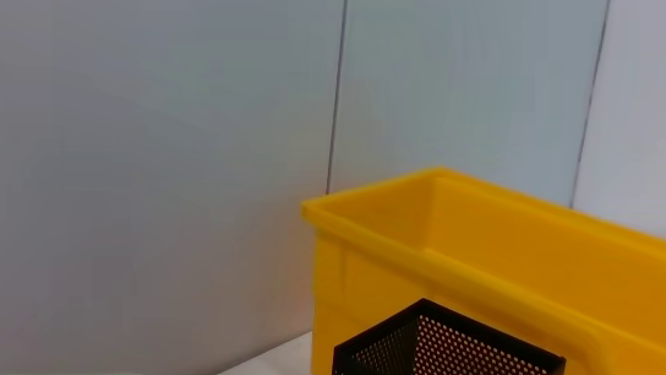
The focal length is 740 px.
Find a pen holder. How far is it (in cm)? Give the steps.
Position in the image: (447, 364)
Edges: (333, 356), (557, 356)
Size in the image = 557 - 333 = 224 px
True size: about 9.9 cm
Distance = focal length * true size / size in the image = 740 * 9.9 / 224 = 32.7 cm
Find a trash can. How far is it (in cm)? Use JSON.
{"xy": [507, 243], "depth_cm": 51.1}
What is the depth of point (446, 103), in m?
0.599
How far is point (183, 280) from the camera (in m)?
0.445
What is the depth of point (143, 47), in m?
0.390
